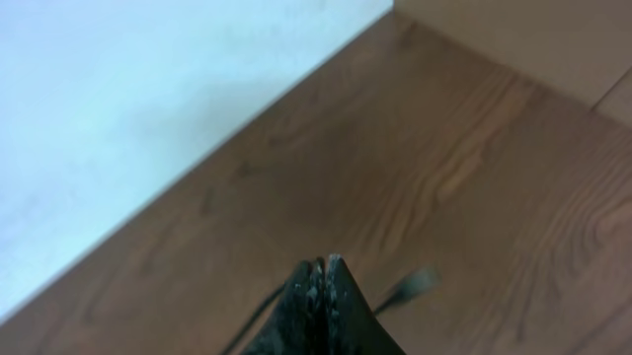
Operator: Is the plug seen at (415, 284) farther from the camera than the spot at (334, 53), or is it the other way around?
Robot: spot at (334, 53)
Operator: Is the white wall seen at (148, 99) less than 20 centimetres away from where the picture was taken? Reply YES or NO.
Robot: NO
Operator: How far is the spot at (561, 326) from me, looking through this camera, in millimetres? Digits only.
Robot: 381
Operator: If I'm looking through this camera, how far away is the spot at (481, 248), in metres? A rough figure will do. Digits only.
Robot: 0.44
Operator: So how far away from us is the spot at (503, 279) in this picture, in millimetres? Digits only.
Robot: 415
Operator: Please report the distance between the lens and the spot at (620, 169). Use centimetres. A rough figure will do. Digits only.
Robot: 45
